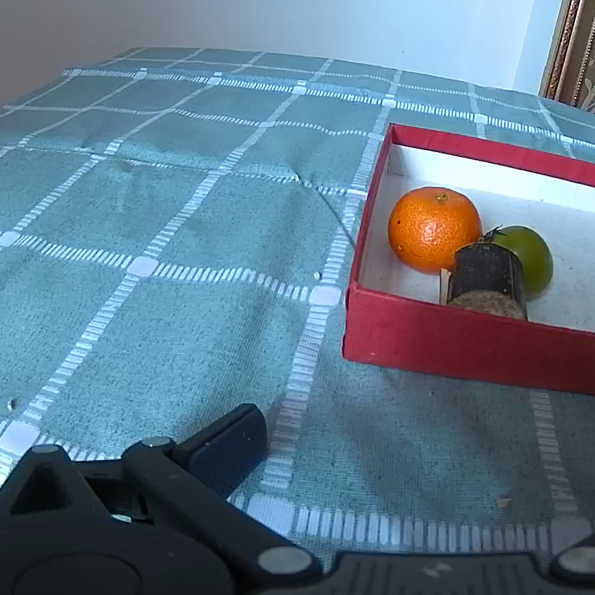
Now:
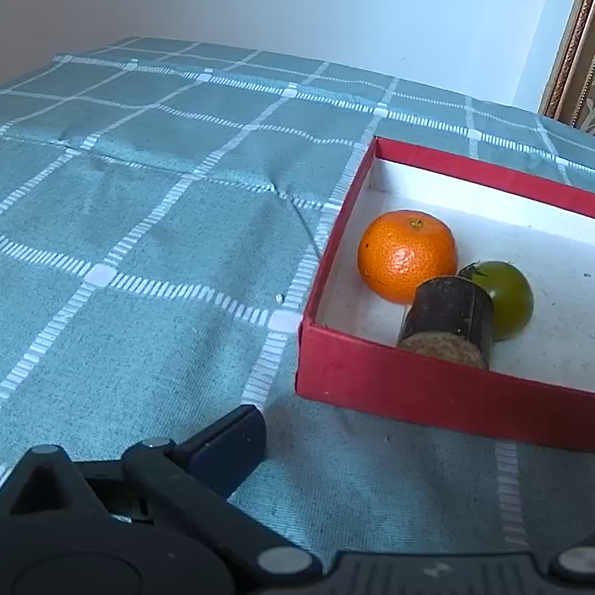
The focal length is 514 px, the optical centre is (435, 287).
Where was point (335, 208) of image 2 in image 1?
[357, 193]
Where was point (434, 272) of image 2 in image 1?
[465, 240]
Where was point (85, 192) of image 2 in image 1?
[116, 193]
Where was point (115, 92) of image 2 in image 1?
[129, 100]
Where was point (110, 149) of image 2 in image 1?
[134, 152]
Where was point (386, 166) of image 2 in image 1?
[403, 152]
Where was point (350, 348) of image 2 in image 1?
[396, 307]
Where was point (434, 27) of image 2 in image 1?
[430, 18]
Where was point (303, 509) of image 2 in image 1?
[360, 458]
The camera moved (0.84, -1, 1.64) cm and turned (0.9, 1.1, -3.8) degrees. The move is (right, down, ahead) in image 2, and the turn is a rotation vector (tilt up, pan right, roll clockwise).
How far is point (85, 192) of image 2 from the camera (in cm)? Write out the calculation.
Same point in image 1: (116, 193)
Lens distortion: too large to triangulate
Estimated depth ~ 23.3 cm
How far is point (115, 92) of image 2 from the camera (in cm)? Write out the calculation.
Same point in image 1: (129, 100)
Lens distortion: too large to triangulate
Estimated depth ~ 36.1 cm
